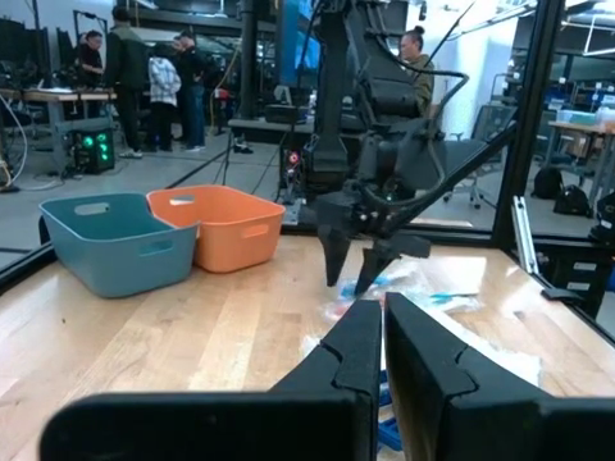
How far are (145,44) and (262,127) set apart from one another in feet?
10.485

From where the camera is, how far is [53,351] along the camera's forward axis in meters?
0.408

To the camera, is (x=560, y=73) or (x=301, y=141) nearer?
(x=301, y=141)

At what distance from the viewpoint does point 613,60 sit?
12.273 feet

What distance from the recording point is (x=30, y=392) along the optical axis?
0.356m

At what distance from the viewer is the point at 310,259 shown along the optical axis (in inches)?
26.15

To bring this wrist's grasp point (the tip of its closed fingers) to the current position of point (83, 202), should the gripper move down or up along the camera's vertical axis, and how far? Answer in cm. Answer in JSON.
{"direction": "up", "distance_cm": 6.0}

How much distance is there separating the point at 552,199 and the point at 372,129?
3839 mm

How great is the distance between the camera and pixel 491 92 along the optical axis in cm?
349.6

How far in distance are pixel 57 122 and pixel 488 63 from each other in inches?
146.19

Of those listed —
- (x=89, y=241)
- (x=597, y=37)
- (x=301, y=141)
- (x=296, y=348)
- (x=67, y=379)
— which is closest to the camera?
(x=67, y=379)

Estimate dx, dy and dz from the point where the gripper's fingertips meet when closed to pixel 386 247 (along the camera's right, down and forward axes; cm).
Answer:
(7.5, 0.0, 37.8)

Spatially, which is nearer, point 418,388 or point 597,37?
point 418,388

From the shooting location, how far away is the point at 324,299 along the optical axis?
53.9 centimetres

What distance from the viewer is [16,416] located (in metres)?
0.331

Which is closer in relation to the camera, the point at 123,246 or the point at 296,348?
the point at 296,348

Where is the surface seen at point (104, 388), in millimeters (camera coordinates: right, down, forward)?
(-172, 135, 364)

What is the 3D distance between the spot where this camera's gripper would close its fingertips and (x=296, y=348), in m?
0.341

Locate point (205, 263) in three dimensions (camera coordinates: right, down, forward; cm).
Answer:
(-14.1, 4.6, 59.2)

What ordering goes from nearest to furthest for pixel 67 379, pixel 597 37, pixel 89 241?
pixel 67 379 < pixel 89 241 < pixel 597 37

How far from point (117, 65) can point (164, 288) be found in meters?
4.000

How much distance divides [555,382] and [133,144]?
4438 millimetres

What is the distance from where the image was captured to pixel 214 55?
4208 millimetres

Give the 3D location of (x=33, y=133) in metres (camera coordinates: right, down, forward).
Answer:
(-2.525, -0.897, 4.044)

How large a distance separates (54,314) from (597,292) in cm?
91.5

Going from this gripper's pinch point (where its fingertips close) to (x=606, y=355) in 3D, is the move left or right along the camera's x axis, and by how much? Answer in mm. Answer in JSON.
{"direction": "right", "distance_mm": 319}

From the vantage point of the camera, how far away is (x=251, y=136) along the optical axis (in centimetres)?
139.0
